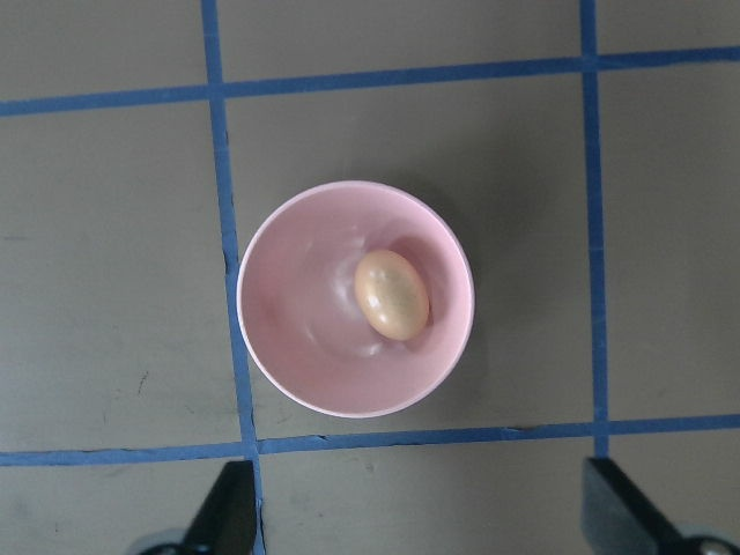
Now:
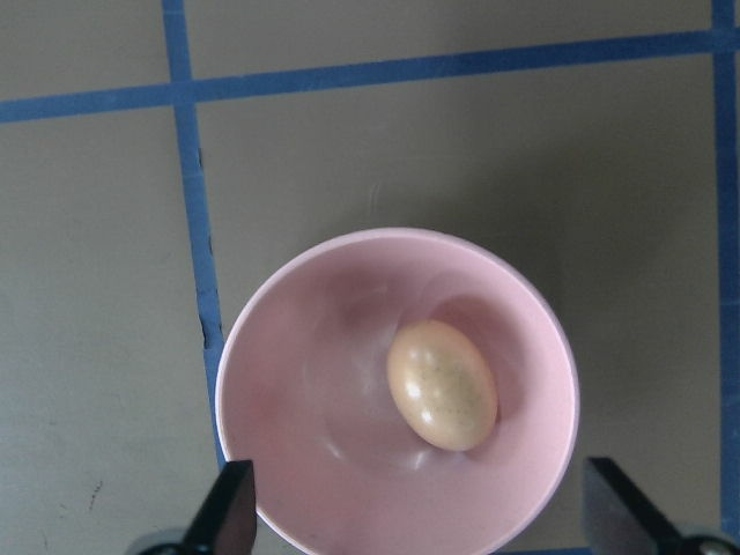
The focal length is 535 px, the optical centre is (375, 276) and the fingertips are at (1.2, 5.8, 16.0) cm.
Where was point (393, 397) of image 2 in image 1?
[358, 304]
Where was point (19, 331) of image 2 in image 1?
[93, 259]
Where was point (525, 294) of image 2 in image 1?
[445, 233]
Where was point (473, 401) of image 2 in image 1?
[411, 307]
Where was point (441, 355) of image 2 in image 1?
[391, 274]
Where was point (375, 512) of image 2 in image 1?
[341, 378]
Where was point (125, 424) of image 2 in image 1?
[166, 329]
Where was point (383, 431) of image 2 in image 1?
[352, 333]
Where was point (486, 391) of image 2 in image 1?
[419, 299]
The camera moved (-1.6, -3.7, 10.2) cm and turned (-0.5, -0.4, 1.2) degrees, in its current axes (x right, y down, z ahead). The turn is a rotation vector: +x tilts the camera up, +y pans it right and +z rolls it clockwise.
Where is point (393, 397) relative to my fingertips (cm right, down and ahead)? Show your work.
In image 1: (358, 304)
Lens distortion: small
With the camera's turn undone = (358, 304) rotated by (0.5, 0.4, -1.2) degrees = (362, 300)
Disparity in y = 300 - 397 = -97 px
Pixels from centre = 300 - 276 = 24 px
Depth = (focal length · move down - pixels from centre · move ahead) / disparity = (535 · (-3.7) - 24 · 10.2) / (-97) = (-1979.5 - 244.8) / (-97) = -2224.3 / (-97) = 22.9 cm
Right of the camera = (x - centre x) · depth / focal length = (393 - 375) · 22.9 / 535 = 0.8 cm
Down from the camera = (y - centre y) · depth / focal length = (397 - 276) · 22.9 / 535 = 5.2 cm
Offset = (right, down, depth) - fingertips = (0.8, 5.2, 22.9) - (1.2, 5.8, 16.0) = (-0.4, -0.6, 6.9) cm
Would the fingertips close on that exact spot? no
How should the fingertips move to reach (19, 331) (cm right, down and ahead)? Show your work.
In image 1: (93, 259)
Lens distortion: small
With the camera's turn undone = (93, 259) rotated by (0.5, 0.4, -1.2) degrees = (97, 260)
Disparity in x = 97 - 19 = 78 px
Pixels from centre = 97 - 375 = -278 px
Depth = (focal length · move right - pixels from centre · move ahead) / disparity = (535 · (-1.6) - (-278) · 10.2) / 78 = (-856 - (-2835.6)) / 78 = 1979.6 / 78 = 25.4 cm
Right of the camera = (x - centre x) · depth / focal length = (19 - 375) · 25.4 / 535 = -16.9 cm
Down from the camera = (y - centre y) · depth / focal length = (331 - 276) · 25.4 / 535 = 2.6 cm
Offset = (right, down, depth) - fingertips = (-16.9, 2.6, 25.4) - (1.2, 5.8, 16.0) = (-18.1, -3.2, 9.4) cm
Would the fingertips close on that exact spot? no
